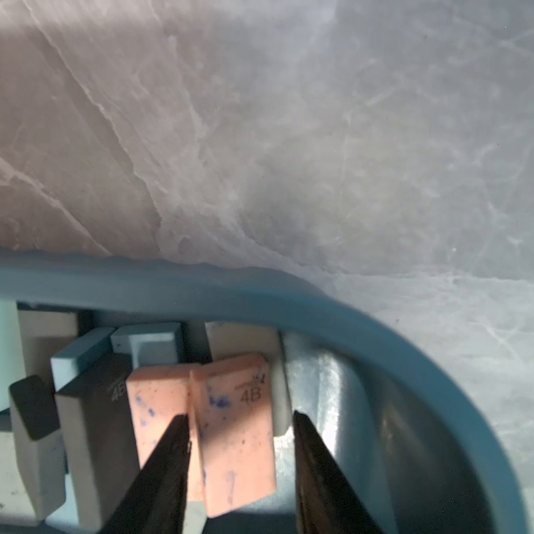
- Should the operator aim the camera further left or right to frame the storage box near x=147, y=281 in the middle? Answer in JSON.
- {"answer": "left"}
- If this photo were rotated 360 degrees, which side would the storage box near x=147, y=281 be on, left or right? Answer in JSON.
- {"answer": "left"}
